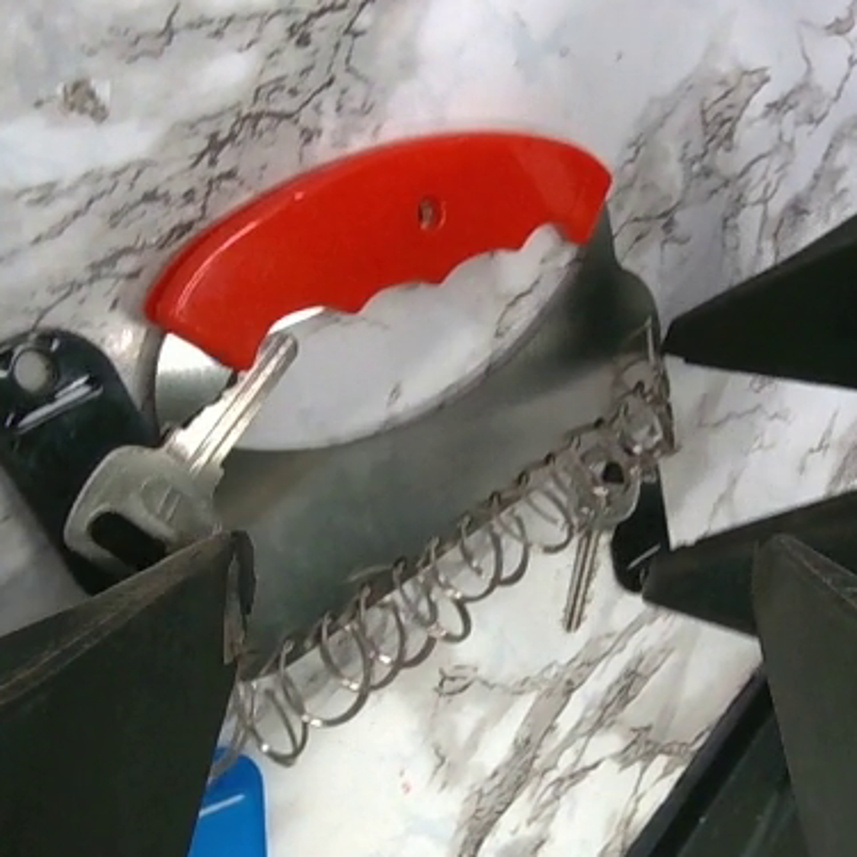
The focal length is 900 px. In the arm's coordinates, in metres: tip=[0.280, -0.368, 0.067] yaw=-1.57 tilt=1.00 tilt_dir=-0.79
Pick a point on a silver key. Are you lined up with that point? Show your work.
Silver key: pixel (156, 487)
Where the gripper would land if lowered vertically: (323, 494)
Gap right in the image: about -0.036 m
Gap up in the image: about 0.011 m
Image right, in the arm's axes = (cos(yaw), sin(yaw)) = (cos(-1.57), sin(-1.57)) = (0.001, -1.000)
Image up, in the arm's axes = (-sin(yaw), cos(yaw)) = (1.000, 0.001)
Move = gap right * image right + gap up * image up = -0.036 * (0.001, -1.000) + 0.011 * (1.000, 0.001) = (0.011, 0.036) m
New position = tip + move = (0.280, -0.368) + (0.011, 0.036) = (0.291, -0.332) m
Distance to move = sqrt(0.011^2 + 0.036^2) = 0.038 m
Lined up (within 0.02 m)? 0.038 >= 0.02, so no
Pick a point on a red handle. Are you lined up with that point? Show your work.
Red handle: pixel (385, 218)
Where the gripper would land if lowered vertically: (323, 494)
Gap right in the image: about 0.014 m
Gap up in the image: about 0.055 m
Image right, in the arm's axes = (cos(yaw), sin(yaw)) = (cos(-1.57), sin(-1.57)) = (0.001, -1.000)
Image up, in the arm's axes = (-sin(yaw), cos(yaw)) = (1.000, 0.001)
Move = gap right * image right + gap up * image up = 0.014 * (0.001, -1.000) + 0.055 * (1.000, 0.001) = (0.055, -0.014) m
New position = tip + move = (0.280, -0.368) + (0.055, -0.014) = (0.335, -0.382) m
Distance to move = sqrt(0.055^2 + (-0.014)^2) = 0.057 m
Lined up (within 0.02 m)? 0.057 >= 0.02, so no
